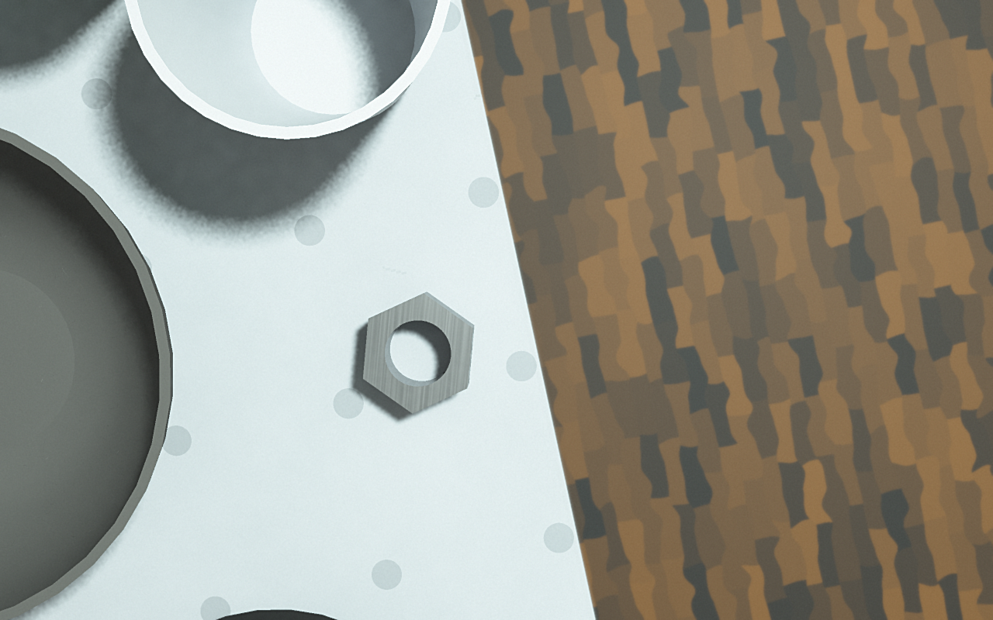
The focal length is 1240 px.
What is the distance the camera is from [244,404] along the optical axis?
0.40 m

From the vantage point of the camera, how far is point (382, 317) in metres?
0.38

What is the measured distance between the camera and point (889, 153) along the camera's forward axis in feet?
3.79

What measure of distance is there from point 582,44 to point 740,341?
0.32m

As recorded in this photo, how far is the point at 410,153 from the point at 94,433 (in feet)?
0.43

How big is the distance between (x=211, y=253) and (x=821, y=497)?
2.929 ft

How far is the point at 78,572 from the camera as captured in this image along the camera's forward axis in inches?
13.50

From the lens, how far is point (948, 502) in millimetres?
1168

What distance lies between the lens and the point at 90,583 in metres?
0.40

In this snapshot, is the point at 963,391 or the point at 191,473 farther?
the point at 963,391

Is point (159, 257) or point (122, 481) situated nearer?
point (122, 481)

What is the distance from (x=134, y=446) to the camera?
370 millimetres

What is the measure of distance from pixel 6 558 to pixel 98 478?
0.115ft

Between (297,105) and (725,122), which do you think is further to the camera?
(725,122)

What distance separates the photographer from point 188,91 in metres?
0.31

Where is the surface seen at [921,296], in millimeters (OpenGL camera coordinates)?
(398, 13, -1160)

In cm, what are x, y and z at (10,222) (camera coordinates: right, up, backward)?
(-15.1, 2.7, -38.4)

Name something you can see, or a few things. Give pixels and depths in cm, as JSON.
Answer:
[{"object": "nut", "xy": [399, 383], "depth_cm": 37.8}]
